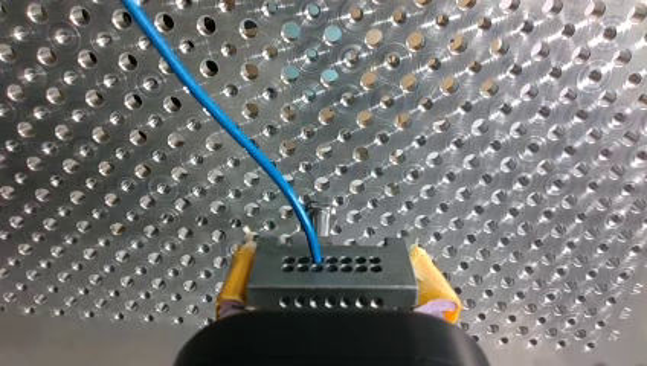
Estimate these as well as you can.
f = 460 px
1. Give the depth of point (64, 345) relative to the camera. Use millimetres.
Close to 329 mm.
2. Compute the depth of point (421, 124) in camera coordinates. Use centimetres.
Roughly 24.2 cm.
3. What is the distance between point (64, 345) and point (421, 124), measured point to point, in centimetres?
It comes to 29.0 cm.
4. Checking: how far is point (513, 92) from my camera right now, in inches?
Point (513, 92) sits about 9.2 in away.
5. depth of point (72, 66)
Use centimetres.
About 23.2 cm.
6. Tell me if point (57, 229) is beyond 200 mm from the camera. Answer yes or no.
yes
